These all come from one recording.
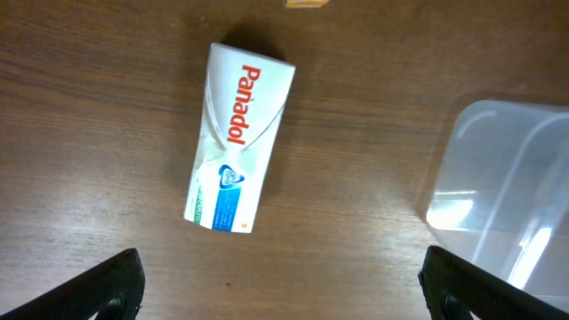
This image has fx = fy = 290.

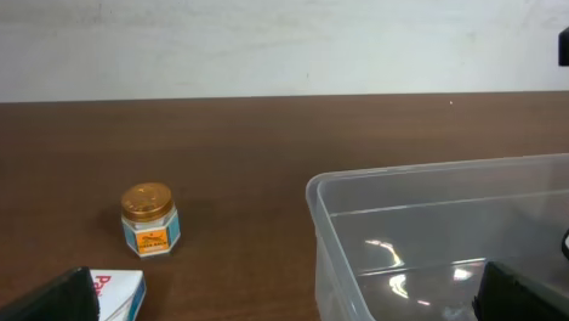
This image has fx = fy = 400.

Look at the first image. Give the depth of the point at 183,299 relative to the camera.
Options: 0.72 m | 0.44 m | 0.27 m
0.27 m
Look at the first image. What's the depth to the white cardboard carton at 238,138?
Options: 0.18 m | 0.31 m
0.18 m
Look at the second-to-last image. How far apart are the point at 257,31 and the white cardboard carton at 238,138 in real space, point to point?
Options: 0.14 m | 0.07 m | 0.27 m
0.07 m
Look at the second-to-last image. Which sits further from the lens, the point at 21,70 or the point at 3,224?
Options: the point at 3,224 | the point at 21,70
the point at 3,224
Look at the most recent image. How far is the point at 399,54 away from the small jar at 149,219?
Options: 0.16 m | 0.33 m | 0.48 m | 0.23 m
0.48 m
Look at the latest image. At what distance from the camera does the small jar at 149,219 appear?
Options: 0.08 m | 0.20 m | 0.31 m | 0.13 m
0.31 m
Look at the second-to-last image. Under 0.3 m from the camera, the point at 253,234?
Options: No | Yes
Yes
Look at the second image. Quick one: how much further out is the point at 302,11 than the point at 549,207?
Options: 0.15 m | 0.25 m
0.25 m
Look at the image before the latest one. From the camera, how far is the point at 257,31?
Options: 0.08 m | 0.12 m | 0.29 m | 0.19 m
0.19 m
